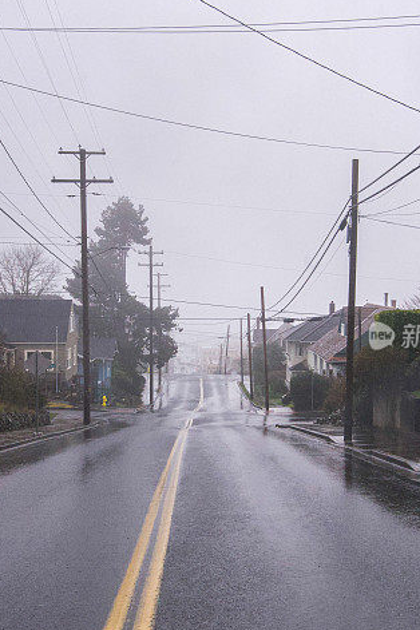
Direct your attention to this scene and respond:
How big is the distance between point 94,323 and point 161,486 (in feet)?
209

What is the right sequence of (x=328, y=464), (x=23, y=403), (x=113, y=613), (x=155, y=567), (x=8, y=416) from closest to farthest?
1. (x=113, y=613)
2. (x=155, y=567)
3. (x=328, y=464)
4. (x=8, y=416)
5. (x=23, y=403)

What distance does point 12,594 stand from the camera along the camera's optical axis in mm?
6170

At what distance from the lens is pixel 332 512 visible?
1005 cm

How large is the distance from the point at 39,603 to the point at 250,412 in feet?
162

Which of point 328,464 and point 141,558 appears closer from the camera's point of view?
point 141,558

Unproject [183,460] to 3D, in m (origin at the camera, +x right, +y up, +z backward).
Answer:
(-0.56, -3.16, -15.99)

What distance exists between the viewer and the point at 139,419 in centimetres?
4108

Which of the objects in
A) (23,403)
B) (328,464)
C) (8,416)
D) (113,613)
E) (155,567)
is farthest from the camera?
(23,403)

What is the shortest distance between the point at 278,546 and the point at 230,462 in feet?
27.1

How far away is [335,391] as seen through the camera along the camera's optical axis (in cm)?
4006

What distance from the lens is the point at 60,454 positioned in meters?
17.8

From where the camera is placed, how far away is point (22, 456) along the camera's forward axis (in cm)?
1734

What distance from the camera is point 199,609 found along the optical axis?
579cm

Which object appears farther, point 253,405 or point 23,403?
point 253,405

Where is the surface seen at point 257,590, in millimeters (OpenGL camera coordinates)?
(408, -2369, -6311)

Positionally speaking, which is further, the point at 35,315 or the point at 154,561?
the point at 35,315

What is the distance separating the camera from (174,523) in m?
9.00

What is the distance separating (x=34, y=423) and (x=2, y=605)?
23729mm

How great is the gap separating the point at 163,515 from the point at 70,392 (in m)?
48.5

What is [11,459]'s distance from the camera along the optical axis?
656 inches

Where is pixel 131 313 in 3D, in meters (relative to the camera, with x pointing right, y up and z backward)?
(-7.78, 0.08, -74.19)

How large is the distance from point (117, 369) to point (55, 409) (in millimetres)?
23799
